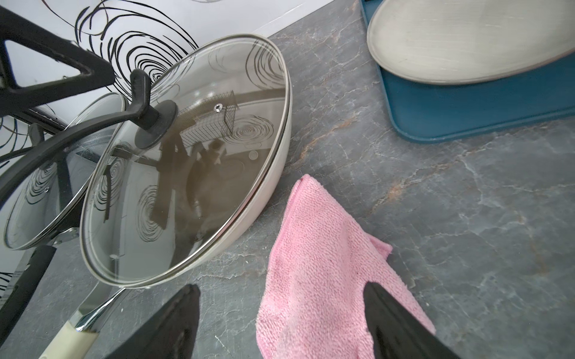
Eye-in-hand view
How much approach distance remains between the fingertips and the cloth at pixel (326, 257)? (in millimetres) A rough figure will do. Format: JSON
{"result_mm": 61}
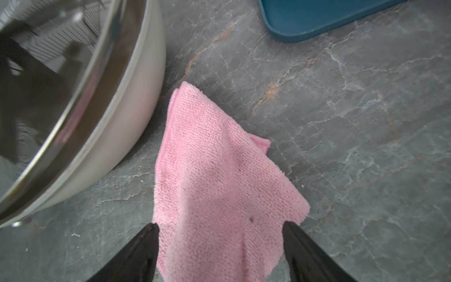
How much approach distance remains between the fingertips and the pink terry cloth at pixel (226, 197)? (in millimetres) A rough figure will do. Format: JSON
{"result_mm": 32}
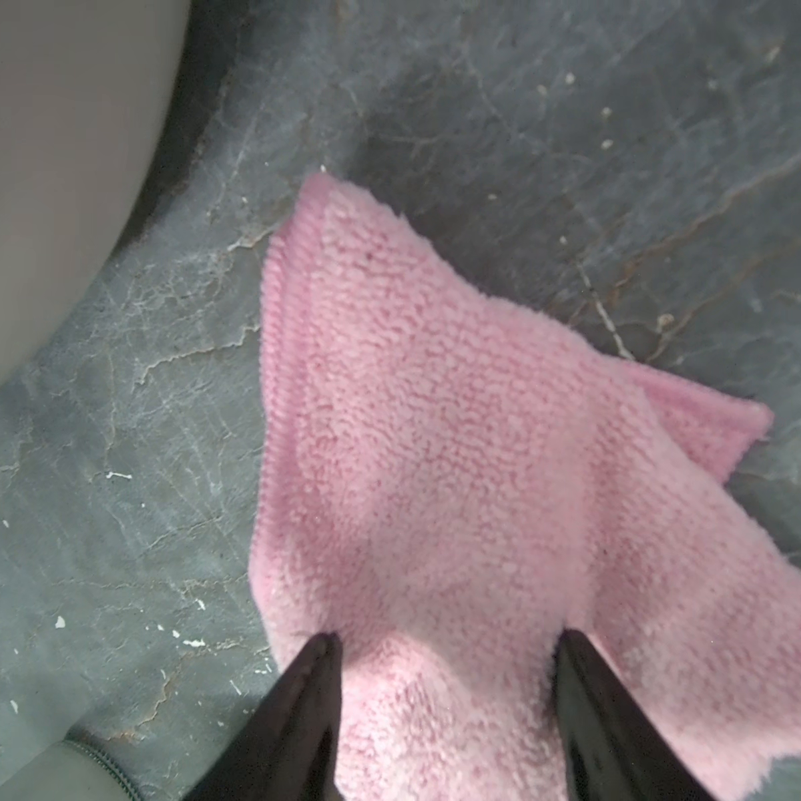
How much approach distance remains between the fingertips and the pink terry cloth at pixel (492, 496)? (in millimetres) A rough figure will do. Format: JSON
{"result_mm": 14}
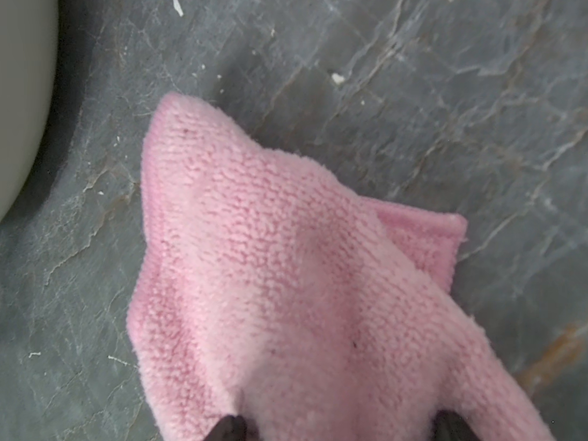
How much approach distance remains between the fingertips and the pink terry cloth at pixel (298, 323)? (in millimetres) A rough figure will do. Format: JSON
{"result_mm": 11}
